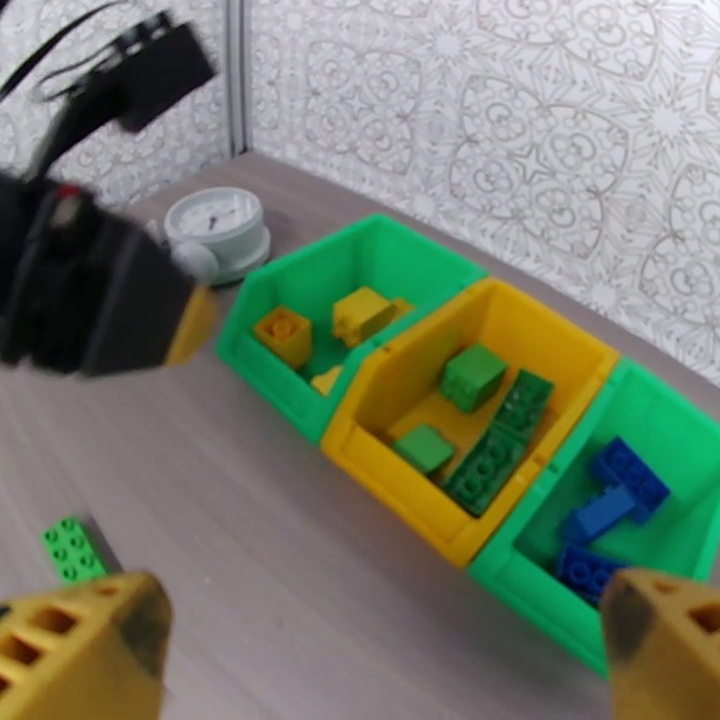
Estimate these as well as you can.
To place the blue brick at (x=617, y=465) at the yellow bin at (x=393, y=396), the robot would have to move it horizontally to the left in the image.
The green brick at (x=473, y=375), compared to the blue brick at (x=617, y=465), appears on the left side in the image.
